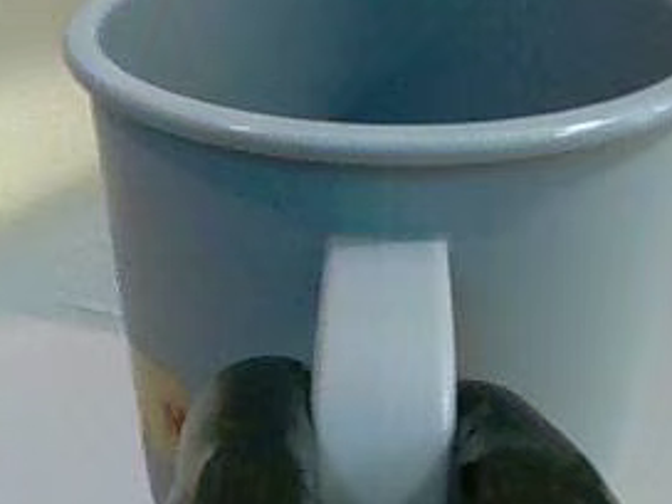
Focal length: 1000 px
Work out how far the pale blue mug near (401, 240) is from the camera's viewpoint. It's 0.099 metres away.
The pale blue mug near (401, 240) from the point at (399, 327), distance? approx 0.014 metres
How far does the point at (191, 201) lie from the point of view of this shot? Around 0.109 metres.
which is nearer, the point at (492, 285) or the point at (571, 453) The nearer one is the point at (571, 453).
